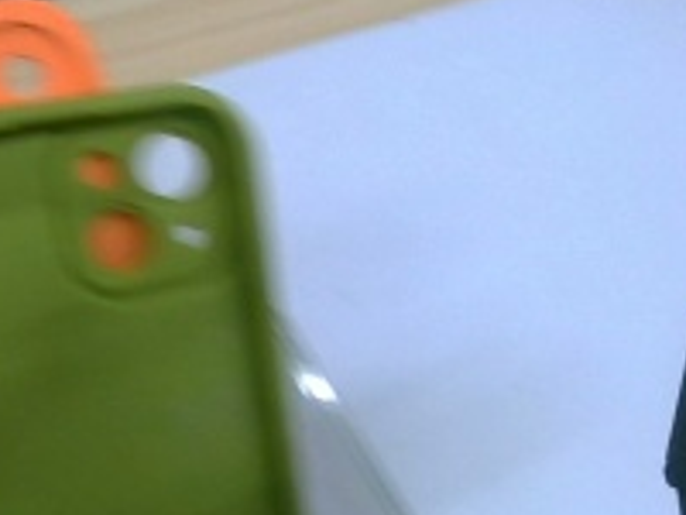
Estimate the distance from the camera to the spot at pixel (x=255, y=18). Measure in centimetres. 36.2
Estimate the distance from the camera to the spot at pixel (x=523, y=499). Measure in centimetres. 22.5
Estimate the distance from the camera to the spot at pixel (x=505, y=262). Measure in centimetres. 27.5
Estimate the distance from the camera to the spot at pixel (x=471, y=331). Measure in centimetres. 25.6
Estimate the distance from the camera to the spot at pixel (x=608, y=399). Measure in centimetres. 25.0
Estimate the distance from the camera to the spot at pixel (x=379, y=104). Measure in centimetres. 31.0
What is the depth value of the spot at pixel (x=341, y=163), in centimetres? 28.9
How much distance lies between the spot at pixel (x=471, y=331) and the spot at pixel (x=523, y=499), point to point, in centimetres? 5.7
